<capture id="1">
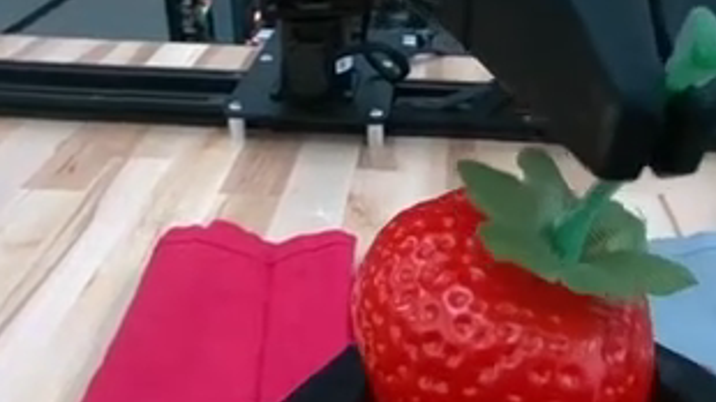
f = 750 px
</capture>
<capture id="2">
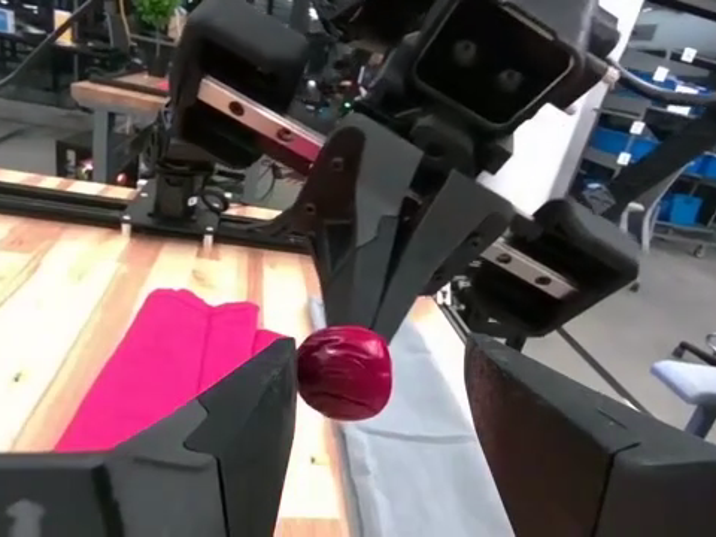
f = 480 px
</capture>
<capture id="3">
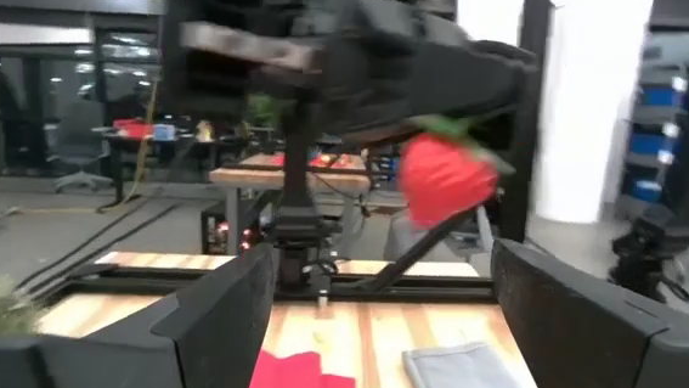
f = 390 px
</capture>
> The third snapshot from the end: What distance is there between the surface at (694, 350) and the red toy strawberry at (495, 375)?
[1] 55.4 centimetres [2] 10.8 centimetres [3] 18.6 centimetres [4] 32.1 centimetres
[4] 32.1 centimetres
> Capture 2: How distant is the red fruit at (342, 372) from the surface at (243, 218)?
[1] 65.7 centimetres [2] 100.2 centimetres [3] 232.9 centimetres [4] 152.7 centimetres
[1] 65.7 centimetres
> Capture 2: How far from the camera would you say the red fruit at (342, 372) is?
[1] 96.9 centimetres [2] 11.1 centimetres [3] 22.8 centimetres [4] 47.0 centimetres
[2] 11.1 centimetres
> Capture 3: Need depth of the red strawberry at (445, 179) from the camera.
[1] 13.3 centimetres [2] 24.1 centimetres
[1] 13.3 centimetres
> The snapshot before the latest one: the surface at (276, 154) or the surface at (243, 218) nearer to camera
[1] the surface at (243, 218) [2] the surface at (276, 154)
[2] the surface at (276, 154)
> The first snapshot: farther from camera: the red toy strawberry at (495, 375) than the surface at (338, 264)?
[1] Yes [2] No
[2] No
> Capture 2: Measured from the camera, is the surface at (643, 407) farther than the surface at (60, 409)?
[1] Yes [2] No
[1] Yes
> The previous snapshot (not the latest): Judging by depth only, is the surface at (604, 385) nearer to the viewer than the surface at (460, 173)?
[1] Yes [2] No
[2] No
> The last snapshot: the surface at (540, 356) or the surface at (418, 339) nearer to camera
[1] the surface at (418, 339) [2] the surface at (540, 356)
[2] the surface at (540, 356)
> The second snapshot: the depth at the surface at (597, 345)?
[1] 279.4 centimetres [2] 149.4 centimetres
[1] 279.4 centimetres
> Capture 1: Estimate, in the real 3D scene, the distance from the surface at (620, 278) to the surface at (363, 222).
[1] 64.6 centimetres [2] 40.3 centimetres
[2] 40.3 centimetres
